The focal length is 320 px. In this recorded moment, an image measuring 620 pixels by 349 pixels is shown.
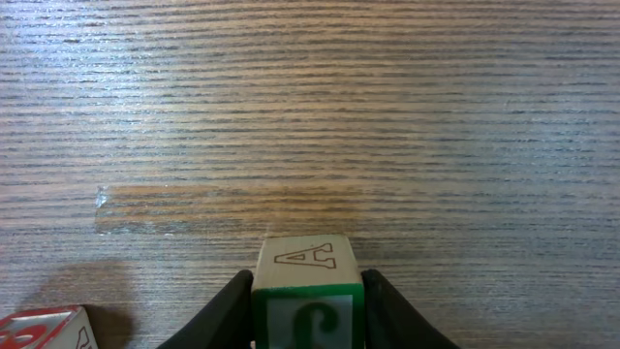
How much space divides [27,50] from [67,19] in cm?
1.6

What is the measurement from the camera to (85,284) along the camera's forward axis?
0.373ft

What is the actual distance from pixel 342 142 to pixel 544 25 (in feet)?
0.237

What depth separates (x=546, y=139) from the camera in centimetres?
10.5

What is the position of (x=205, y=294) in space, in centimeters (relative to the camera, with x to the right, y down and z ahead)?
(-3.9, 4.4, 11.5)

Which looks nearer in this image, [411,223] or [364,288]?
[364,288]

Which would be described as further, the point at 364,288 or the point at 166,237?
the point at 166,237

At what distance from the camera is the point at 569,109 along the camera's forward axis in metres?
0.103

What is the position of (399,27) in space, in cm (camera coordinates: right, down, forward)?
(2.7, -4.5, 9.6)

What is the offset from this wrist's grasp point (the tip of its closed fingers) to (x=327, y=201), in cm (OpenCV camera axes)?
(0.7, -2.5, 1.3)

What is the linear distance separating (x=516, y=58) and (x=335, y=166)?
67 mm

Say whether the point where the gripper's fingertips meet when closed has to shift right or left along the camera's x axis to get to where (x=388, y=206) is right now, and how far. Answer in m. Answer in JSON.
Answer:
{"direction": "right", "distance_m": 0.028}

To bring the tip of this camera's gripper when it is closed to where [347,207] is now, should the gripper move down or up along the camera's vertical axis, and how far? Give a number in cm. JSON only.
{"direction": "up", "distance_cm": 2.2}

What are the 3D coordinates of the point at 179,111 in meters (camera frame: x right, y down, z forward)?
(-0.042, -0.020, 0.101)

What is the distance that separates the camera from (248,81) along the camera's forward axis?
9.9 cm

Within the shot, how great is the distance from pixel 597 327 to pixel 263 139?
14.7 cm

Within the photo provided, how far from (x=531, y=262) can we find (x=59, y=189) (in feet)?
0.555

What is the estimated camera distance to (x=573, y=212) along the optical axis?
111 millimetres

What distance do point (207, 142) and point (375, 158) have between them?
0.182 feet

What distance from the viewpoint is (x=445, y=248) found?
0.113m

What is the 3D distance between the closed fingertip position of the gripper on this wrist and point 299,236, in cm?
2.0

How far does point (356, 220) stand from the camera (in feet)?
0.360

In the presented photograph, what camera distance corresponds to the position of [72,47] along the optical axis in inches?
3.76

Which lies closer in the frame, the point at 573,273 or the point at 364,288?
the point at 364,288

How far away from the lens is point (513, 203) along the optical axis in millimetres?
110
